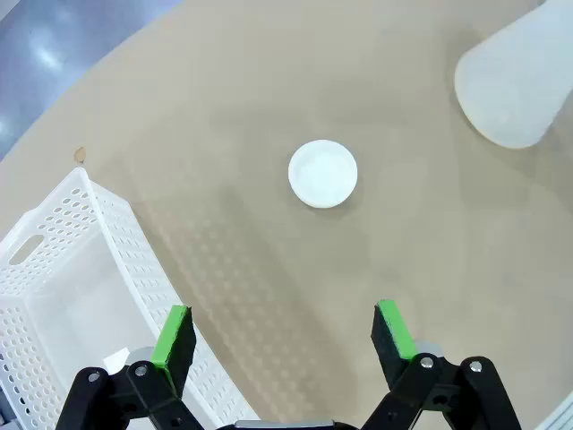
Question: distance camera the small white round cap near (322, 175)
(Unit: centimeters) Number only.
Answer: 24.9

Question: Locate a white perforated basket with one point.
Answer: (54, 270)

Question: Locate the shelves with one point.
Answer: Not found.

